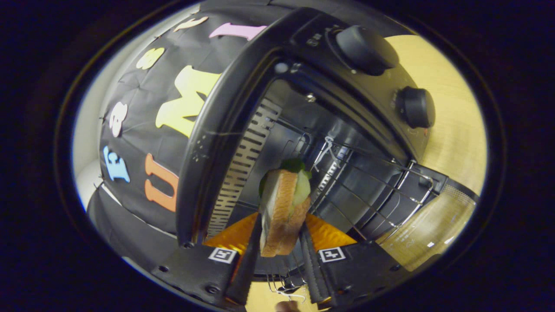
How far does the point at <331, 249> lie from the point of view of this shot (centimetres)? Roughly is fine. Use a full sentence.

The point at <331, 249> has a depth from the camera of 6 cm.

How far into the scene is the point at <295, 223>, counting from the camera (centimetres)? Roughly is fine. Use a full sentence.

From the viewpoint of this photo, the point at <295, 223> is 11 cm away.

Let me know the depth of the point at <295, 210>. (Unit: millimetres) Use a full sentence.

The z-distance from the camera to the point at <295, 210> is 108 mm.

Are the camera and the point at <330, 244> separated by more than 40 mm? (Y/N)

Y

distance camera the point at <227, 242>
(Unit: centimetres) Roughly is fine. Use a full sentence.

In this image, the depth of the point at <227, 242> is roughly 8 cm.

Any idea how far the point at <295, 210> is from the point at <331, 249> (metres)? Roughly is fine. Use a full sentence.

The distance from the point at <295, 210> to the point at <331, 249> is 0.05 m.

